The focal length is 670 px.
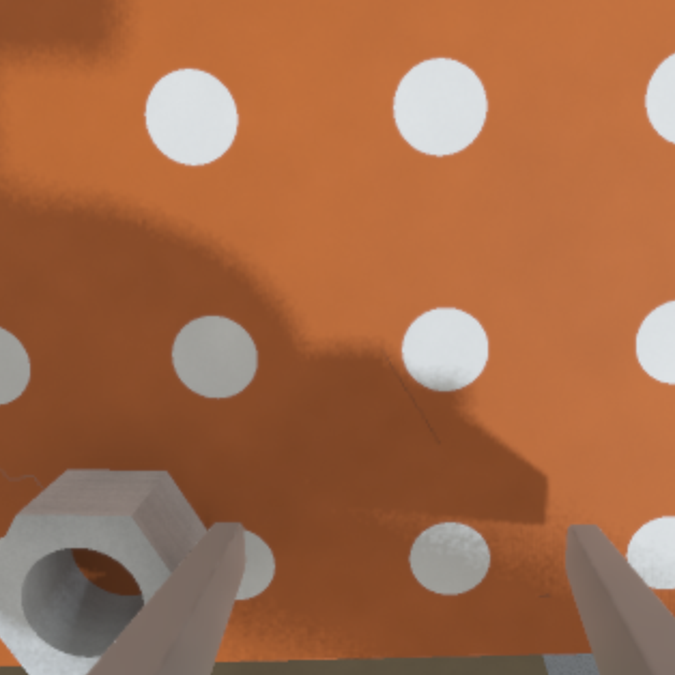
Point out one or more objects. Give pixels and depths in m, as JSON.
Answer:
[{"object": "nut", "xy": [56, 592], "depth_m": 0.151}]

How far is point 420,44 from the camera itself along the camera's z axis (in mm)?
126

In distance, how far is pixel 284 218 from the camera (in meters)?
0.137

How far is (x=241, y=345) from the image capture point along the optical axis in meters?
0.144

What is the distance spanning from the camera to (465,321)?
0.138 meters

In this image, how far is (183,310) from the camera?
144 millimetres

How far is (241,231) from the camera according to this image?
0.454 feet

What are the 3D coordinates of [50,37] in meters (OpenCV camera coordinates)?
(-0.055, -0.058, 0.133)

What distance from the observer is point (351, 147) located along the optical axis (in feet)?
0.434

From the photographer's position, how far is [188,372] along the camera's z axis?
0.482ft
